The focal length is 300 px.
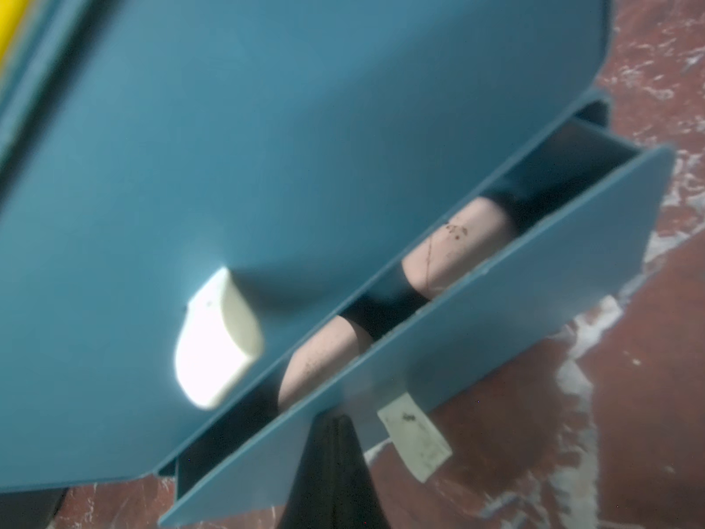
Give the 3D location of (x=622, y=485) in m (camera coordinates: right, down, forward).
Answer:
(0.084, 0.065, 0.102)

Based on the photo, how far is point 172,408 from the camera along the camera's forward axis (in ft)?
0.285

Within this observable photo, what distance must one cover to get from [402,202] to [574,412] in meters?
0.103

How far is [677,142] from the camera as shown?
0.127m

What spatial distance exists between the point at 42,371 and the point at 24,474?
50 millimetres

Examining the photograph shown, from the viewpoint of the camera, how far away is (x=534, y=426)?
118 millimetres

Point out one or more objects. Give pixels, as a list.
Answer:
- bottom drawer (485, 330)

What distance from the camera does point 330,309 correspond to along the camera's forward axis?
0.084 meters

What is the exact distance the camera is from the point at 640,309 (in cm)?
11.5

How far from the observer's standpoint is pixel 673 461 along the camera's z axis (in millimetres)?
98

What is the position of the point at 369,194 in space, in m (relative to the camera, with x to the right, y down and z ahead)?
(0.003, -0.014, 0.062)

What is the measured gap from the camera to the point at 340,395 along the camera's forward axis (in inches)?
3.50

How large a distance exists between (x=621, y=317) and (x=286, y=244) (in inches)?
4.96

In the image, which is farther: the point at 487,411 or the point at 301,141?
the point at 487,411

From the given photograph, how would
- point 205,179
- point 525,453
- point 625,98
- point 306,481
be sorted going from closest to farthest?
point 205,179 → point 306,481 → point 525,453 → point 625,98

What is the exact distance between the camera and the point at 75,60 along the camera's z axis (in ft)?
0.106

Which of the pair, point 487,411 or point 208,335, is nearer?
point 208,335

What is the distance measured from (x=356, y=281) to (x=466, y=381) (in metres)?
0.076
